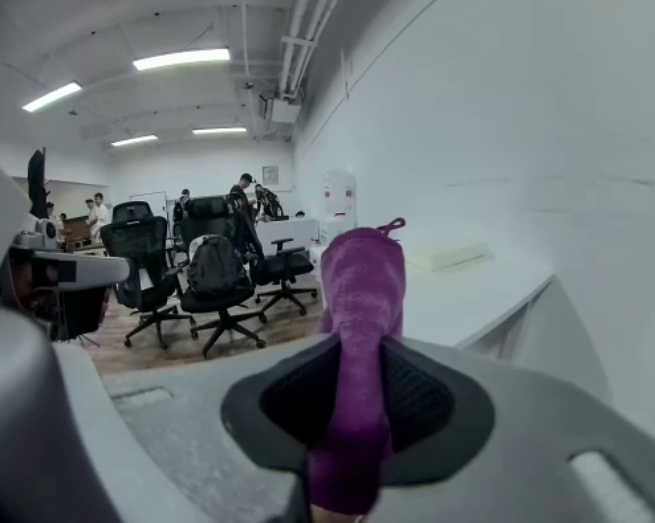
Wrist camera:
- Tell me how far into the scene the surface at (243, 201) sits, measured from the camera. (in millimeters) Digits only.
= 1701
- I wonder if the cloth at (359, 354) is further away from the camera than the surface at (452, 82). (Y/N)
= N.
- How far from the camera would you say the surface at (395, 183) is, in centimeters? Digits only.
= 124.0
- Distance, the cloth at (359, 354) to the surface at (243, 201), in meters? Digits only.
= 1.871
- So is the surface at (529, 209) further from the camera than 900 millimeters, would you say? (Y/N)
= N.
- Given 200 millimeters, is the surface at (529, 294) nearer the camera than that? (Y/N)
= N.
